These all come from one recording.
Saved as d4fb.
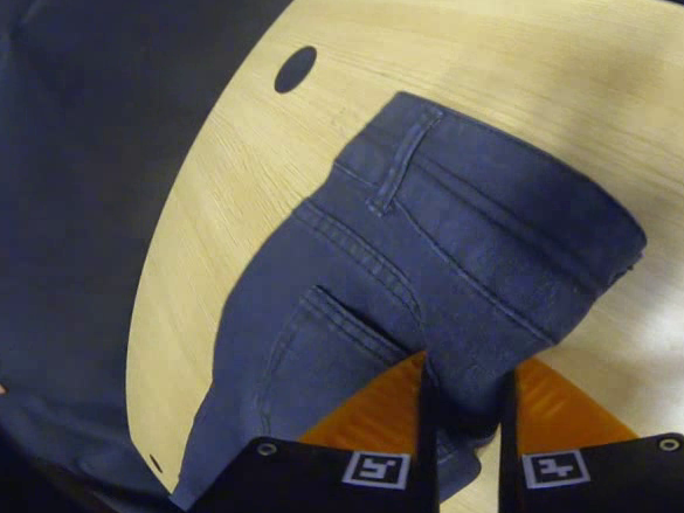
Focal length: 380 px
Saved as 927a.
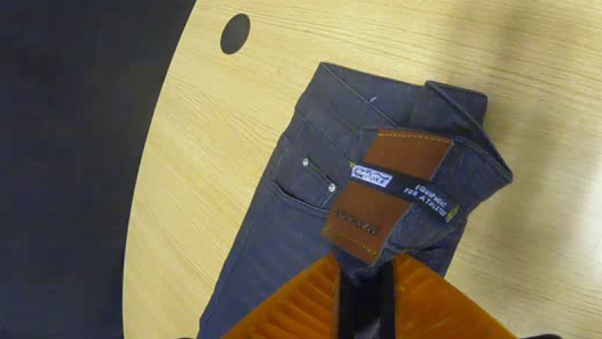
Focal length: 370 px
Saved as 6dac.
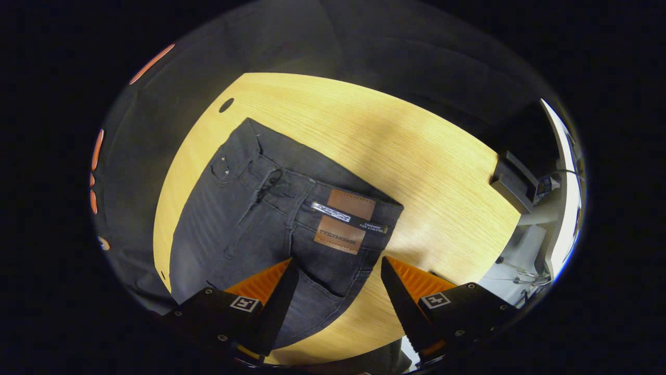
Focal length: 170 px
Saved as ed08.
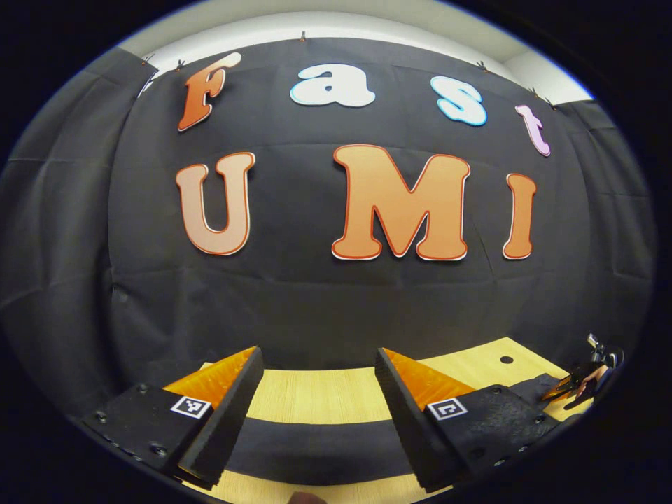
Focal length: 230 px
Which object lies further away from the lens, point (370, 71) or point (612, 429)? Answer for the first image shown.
point (370, 71)

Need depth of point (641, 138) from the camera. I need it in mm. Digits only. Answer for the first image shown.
118

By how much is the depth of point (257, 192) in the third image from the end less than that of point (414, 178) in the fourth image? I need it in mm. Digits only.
198

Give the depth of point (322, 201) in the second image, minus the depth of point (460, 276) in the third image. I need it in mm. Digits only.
175

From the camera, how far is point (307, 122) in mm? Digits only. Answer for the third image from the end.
327

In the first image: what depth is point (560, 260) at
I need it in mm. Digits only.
129

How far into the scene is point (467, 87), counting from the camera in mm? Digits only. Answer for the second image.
240

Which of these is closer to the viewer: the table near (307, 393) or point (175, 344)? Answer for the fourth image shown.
table near (307, 393)

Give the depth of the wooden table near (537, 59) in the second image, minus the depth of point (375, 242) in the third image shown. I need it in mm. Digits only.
53

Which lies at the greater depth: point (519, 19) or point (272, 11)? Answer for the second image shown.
point (272, 11)

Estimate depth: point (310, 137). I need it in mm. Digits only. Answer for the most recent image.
553

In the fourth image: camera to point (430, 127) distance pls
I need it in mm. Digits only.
537

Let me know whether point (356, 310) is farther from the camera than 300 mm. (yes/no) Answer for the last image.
yes

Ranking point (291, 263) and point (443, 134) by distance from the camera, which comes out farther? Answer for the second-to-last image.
point (443, 134)

